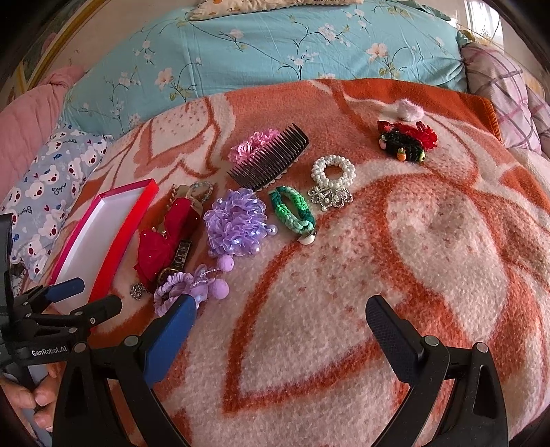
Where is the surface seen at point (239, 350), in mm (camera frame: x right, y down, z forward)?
(-30, 86, 140)

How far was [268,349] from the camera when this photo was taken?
0.136 metres

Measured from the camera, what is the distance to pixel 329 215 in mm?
218

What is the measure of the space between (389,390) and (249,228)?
178 mm

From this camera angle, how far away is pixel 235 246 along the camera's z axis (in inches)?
7.77

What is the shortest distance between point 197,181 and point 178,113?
0.270 meters

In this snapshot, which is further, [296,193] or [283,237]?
[296,193]

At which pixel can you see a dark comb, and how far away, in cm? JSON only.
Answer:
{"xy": [272, 158], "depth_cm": 28.1}

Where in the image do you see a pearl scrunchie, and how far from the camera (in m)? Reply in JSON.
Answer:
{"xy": [332, 170], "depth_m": 0.261}

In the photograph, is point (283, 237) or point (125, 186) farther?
point (125, 186)

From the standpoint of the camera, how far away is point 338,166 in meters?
0.261

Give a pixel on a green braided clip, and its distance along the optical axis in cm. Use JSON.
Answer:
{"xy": [292, 210], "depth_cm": 23.3}

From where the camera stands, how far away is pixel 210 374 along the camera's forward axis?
13.0 centimetres

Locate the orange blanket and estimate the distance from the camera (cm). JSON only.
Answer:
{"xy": [430, 258], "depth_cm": 15.2}

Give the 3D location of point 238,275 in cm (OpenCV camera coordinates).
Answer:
(-3.8, 3.7, 19.4)

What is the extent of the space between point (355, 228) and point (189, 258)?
0.197m

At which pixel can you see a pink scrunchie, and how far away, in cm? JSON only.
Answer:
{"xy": [251, 144], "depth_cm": 30.8}

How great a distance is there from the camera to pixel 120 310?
139 millimetres

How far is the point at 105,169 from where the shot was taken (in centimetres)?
47.6

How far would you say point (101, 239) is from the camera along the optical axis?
0.300 meters

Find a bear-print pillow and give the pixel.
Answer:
(52, 179)

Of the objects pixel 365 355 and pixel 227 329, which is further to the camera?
pixel 227 329

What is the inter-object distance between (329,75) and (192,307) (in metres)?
0.583
